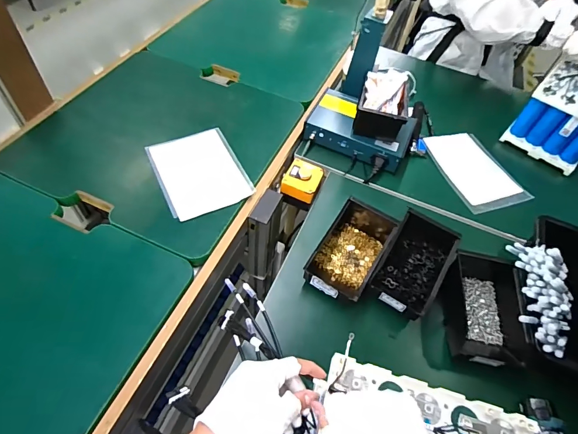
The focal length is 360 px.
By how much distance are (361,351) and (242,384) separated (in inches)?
10.85

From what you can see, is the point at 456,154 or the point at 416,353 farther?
the point at 456,154

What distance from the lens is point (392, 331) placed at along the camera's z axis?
600mm

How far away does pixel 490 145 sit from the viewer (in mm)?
932

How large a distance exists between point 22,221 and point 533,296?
83.2 cm

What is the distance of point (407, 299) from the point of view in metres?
0.621

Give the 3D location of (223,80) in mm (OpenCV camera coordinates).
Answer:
(-172, -357, 935)

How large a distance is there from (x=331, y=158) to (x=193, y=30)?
2.217 ft

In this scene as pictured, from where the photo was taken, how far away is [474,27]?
0.884 m

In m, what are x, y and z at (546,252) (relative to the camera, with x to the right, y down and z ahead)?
(0.400, 0.056, 0.569)

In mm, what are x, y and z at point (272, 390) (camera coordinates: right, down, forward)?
(-17, 183, 379)

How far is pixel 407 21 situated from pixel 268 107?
1433mm

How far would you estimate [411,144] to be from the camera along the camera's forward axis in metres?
0.850

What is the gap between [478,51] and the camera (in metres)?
1.049

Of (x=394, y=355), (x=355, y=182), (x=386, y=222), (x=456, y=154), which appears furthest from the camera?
(x=456, y=154)

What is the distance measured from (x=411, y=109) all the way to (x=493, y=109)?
0.220 metres

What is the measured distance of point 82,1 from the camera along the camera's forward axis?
2.246m

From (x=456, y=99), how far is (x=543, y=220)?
44.1 centimetres

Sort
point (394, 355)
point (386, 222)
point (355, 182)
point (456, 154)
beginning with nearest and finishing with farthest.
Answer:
point (394, 355) < point (386, 222) < point (355, 182) < point (456, 154)

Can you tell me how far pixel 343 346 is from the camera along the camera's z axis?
1.952 ft

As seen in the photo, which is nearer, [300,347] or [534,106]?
[300,347]

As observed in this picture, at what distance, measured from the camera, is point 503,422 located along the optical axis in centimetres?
41.1

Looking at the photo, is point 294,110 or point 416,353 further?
point 294,110
